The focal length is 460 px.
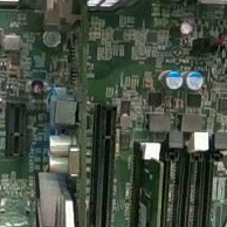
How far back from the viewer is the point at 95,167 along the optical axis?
0.713 feet

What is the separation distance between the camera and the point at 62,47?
0.212 metres

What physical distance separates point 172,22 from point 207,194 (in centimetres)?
8.3

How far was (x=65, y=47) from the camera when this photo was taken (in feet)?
0.697

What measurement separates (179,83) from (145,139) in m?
0.031

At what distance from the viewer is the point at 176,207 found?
22.8 cm

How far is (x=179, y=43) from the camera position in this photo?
0.223m

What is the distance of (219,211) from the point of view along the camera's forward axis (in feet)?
0.765

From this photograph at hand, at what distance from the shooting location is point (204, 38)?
0.212 metres

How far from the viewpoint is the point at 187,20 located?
222 millimetres

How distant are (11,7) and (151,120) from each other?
0.273 feet

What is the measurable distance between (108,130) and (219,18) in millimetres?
73

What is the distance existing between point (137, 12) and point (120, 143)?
0.061 metres

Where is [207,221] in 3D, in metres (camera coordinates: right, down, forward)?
(0.044, 0.051, 0.231)

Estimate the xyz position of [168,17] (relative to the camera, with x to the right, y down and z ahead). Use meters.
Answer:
(0.025, -0.045, 0.221)

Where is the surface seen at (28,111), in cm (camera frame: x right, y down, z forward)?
(-3.9, -0.1, 21.1)

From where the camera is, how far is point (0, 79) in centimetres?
20.8
